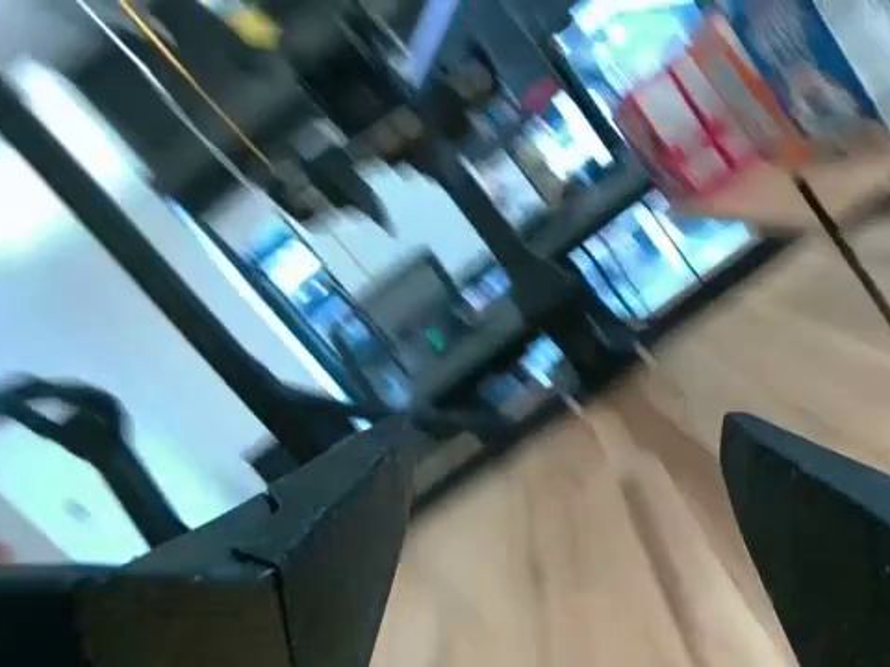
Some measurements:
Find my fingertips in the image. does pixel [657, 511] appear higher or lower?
lower
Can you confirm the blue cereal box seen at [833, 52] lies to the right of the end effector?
yes
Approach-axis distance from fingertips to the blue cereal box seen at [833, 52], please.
0.266 meters
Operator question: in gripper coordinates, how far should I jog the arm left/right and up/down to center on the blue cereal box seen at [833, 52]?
right: 0.162 meters, up: 0.085 meters
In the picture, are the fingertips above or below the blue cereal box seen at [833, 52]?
below
